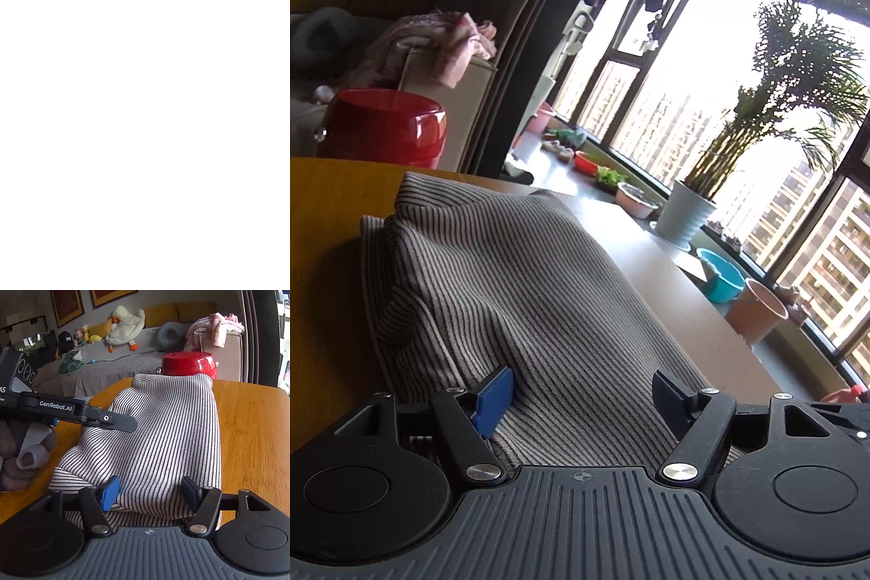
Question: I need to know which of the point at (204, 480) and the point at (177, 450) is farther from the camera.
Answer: the point at (177, 450)

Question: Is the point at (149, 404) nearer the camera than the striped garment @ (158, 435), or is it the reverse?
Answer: the striped garment @ (158, 435)

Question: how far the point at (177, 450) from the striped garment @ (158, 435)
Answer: 0.037 m

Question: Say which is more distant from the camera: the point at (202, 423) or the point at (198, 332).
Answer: the point at (198, 332)

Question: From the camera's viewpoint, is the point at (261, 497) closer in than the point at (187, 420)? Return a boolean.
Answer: true

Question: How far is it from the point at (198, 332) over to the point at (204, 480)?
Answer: 0.969 m

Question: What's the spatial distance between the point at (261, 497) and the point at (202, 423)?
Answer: 0.121 m

